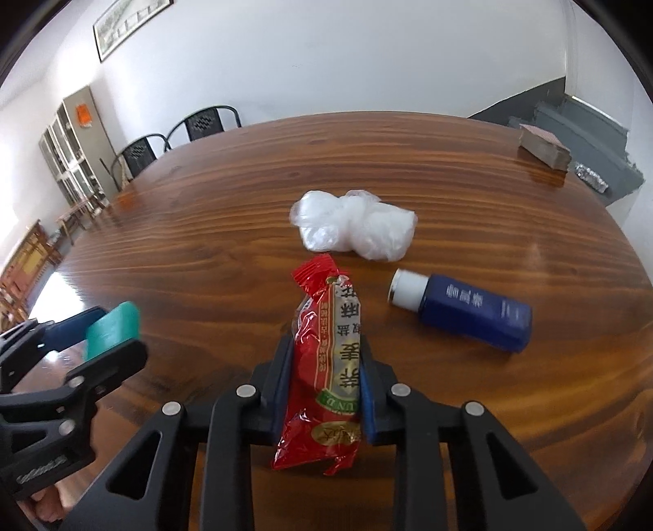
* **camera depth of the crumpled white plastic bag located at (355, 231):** 14.9 cm.
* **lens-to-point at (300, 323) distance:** 12.1 cm.
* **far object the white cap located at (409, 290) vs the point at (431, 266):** The point at (431, 266).
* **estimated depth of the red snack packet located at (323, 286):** 12.9 cm.
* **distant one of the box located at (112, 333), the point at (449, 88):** The point at (449, 88).
